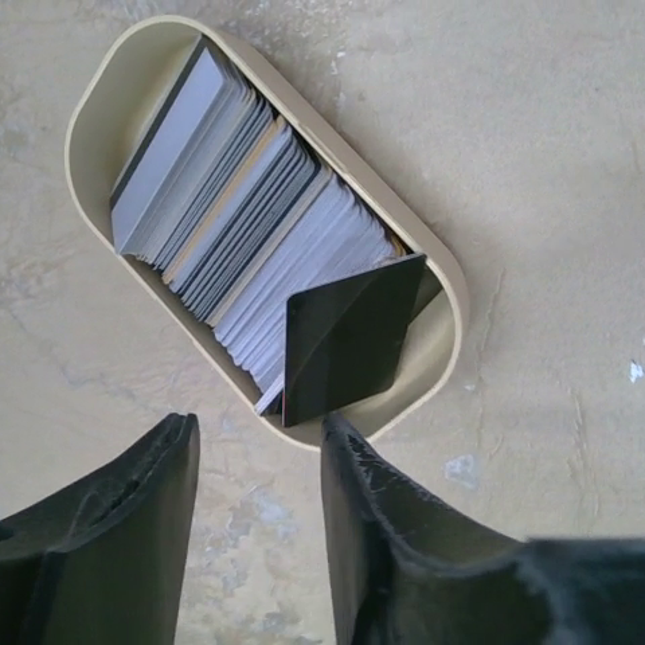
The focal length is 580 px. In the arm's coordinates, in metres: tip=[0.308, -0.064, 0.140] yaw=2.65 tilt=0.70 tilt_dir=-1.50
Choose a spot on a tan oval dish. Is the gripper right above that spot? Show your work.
Tan oval dish: at (139, 67)
Spot straight below the gripper: (351, 346)
Error right in the picture: about -0.106 m
Error up in the picture: about 0.107 m
Picture right, in the arm's axes = (cos(yaw), sin(yaw)) = (cos(2.65), sin(2.65)) = (-0.882, 0.472)
Picture up, in the arm's axes = (-sin(yaw), cos(yaw)) = (-0.472, -0.882)
Move = error right * picture right + error up * picture up = -0.106 * (-0.882, 0.472) + 0.107 * (-0.472, -0.882) = (0.043, -0.144) m
New position = tip + move = (0.308, -0.064) + (0.043, -0.144) = (0.351, -0.208) m
Distance to move = sqrt(0.043^2 + (-0.144)^2) = 0.150 m
Lined up (within 0.02 m)? 0.150 >= 0.02, so no
